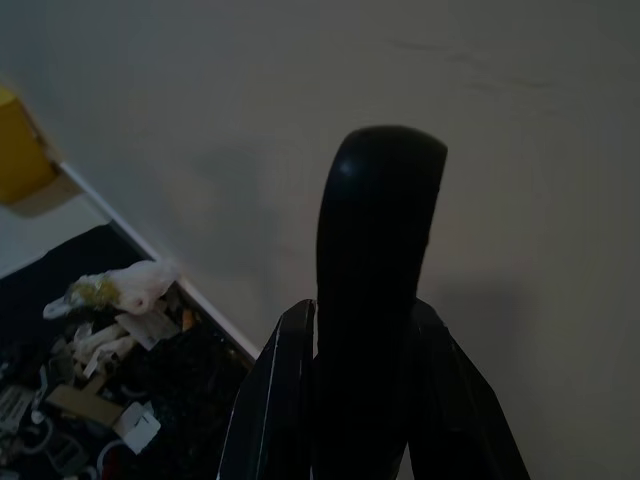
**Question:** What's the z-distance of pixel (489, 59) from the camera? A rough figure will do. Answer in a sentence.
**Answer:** The camera sees pixel (489, 59) at a depth of 18 centimeters.

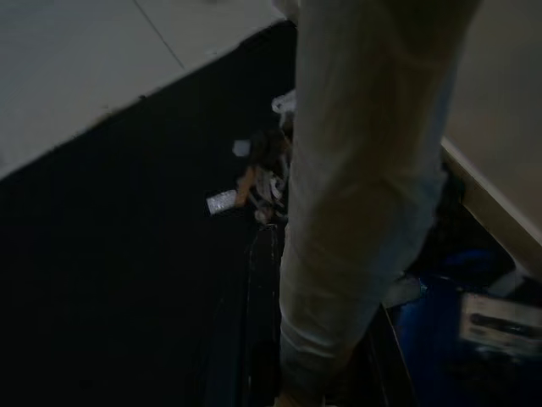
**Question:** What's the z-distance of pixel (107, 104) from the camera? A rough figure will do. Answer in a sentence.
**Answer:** The camera sees pixel (107, 104) at a depth of 90 centimeters.

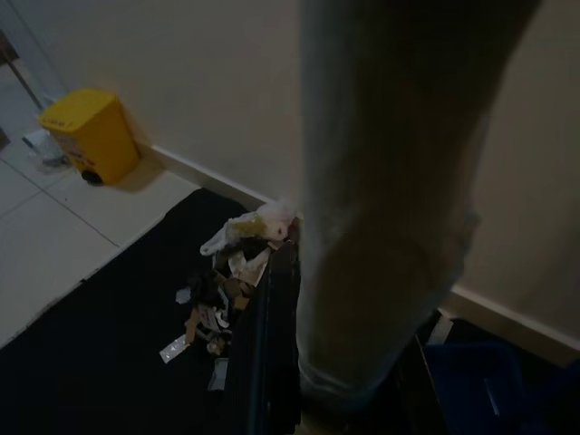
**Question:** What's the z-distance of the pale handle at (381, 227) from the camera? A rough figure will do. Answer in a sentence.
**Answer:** The camera sees the pale handle at (381, 227) at a depth of 5 centimeters.

